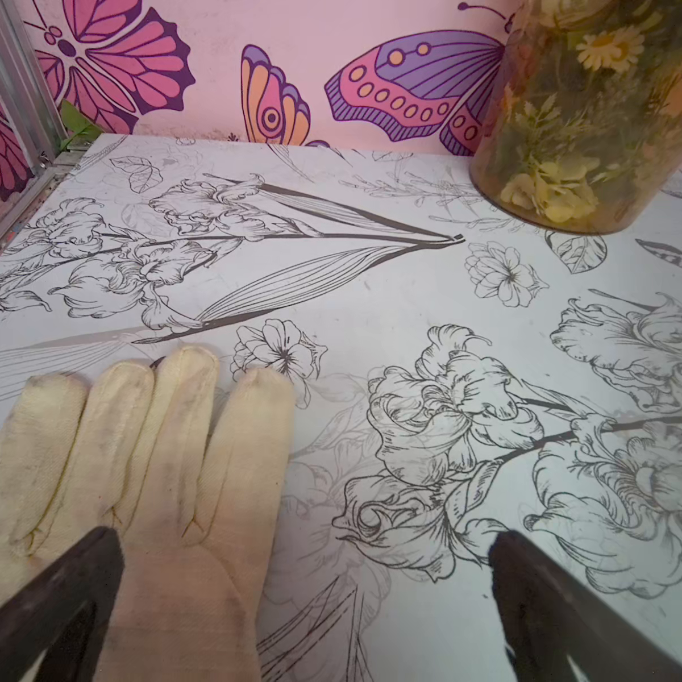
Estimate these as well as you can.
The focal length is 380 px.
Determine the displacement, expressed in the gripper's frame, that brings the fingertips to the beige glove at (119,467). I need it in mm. 83 mm to the left, then 37 mm down, then 64 mm forward
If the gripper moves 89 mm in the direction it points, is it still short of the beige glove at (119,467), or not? Nope
